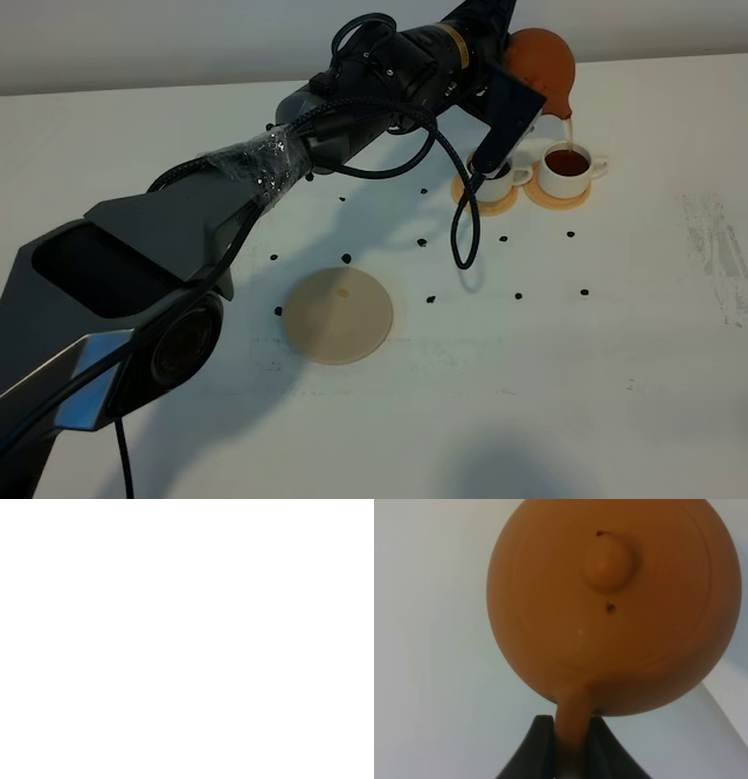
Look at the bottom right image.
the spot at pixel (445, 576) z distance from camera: 272 millimetres
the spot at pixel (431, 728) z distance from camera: 298 millimetres
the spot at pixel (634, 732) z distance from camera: 312 millimetres
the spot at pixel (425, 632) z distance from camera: 281 millimetres
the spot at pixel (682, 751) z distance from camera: 316 millimetres
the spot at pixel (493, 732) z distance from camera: 298 millimetres
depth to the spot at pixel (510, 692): 291 millimetres
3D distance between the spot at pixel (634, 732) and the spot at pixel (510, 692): 114 millimetres
